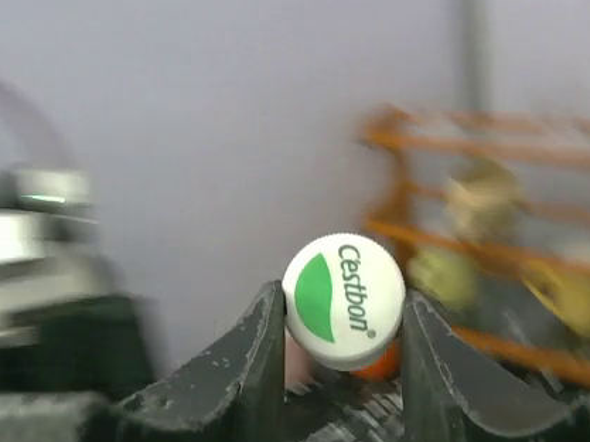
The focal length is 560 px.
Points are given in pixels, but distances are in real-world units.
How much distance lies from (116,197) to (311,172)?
0.980 ft

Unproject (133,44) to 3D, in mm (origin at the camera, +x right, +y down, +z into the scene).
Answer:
(-206, -227, 740)

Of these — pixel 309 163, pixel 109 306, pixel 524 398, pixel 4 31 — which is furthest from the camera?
pixel 309 163

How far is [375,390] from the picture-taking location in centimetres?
79.5

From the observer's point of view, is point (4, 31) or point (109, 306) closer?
point (109, 306)

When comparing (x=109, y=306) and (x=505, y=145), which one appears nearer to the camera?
(x=109, y=306)

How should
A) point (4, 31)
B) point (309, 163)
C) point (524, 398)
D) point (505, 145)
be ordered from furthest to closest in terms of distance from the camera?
point (309, 163) > point (505, 145) > point (4, 31) > point (524, 398)

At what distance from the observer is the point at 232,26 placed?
0.779 metres

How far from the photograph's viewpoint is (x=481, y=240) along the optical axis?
74.3 cm

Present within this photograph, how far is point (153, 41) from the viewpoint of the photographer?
2.453 ft

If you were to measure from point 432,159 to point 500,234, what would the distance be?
9.74 inches

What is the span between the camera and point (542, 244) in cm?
76.6

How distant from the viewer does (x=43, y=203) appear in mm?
289

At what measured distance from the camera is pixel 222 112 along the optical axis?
32.15 inches

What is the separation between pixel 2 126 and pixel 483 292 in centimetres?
74.7

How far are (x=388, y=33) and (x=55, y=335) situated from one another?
28.80 inches

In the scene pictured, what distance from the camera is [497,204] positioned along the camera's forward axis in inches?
28.26

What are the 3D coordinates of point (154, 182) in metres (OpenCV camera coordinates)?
(-0.197, -0.055, 0.813)

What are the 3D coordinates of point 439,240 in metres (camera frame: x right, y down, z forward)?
(0.213, 0.028, 0.802)

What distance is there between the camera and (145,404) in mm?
79

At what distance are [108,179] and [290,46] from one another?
0.319 m

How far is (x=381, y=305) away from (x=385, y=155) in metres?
0.840

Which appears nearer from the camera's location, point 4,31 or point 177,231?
point 4,31
